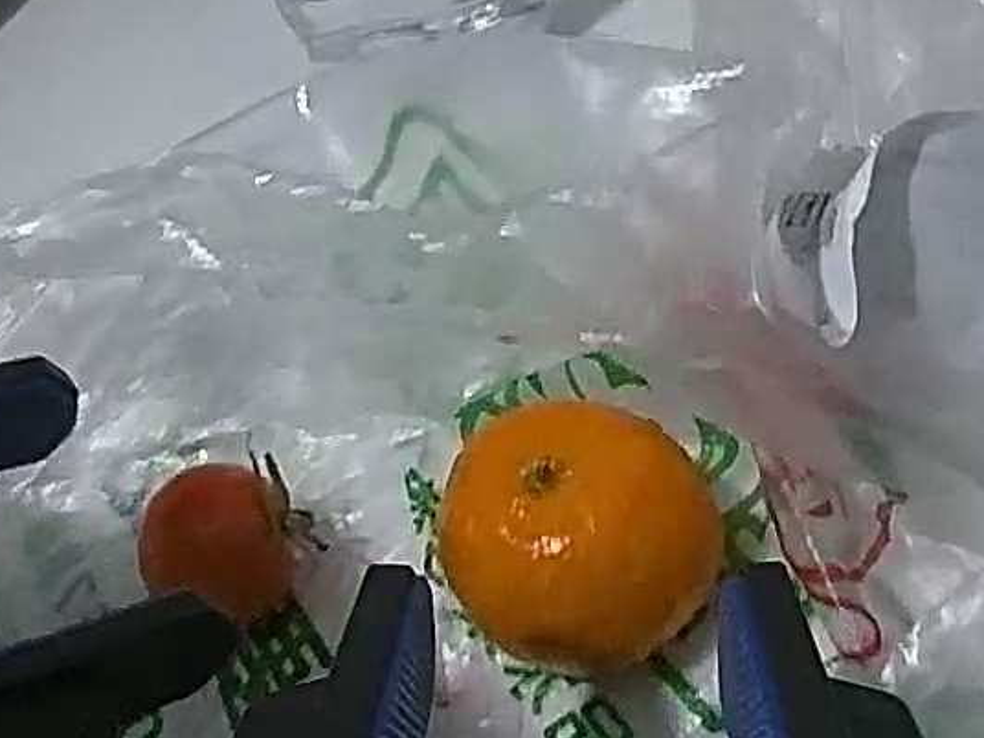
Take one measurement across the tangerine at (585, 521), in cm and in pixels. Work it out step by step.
Actual size ≈ 3.8 cm
Edges: (536, 663), (625, 410)
Size in pixels = √((625 - 536)² + (663 - 410)²) = 268 px
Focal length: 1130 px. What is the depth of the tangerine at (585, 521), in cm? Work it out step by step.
Depth = focal length × actual size / size in pixels = 1130 × 3.8 / 268 = 16.0 cm
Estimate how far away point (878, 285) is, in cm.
12.1
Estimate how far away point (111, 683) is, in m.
0.131
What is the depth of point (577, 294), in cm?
16.8
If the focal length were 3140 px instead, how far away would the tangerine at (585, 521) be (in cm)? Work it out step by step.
Depth = focal length × actual size / size in pixels = 3140 × 3.8 / 268 = 44.5 cm
